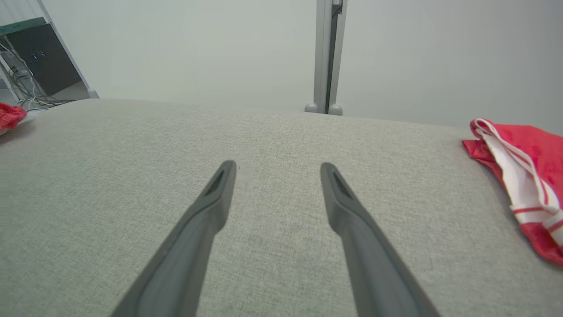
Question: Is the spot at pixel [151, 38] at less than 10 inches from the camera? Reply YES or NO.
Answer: NO

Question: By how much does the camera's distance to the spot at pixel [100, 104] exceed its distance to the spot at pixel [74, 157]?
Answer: The offset in depth of the spot at pixel [100, 104] relative to the spot at pixel [74, 157] is 7.0 inches.

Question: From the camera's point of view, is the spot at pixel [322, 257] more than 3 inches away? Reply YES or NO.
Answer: YES

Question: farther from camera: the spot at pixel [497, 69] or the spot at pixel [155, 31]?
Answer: Of the spot at pixel [497, 69] and the spot at pixel [155, 31], the more distant from the viewpoint is the spot at pixel [155, 31].

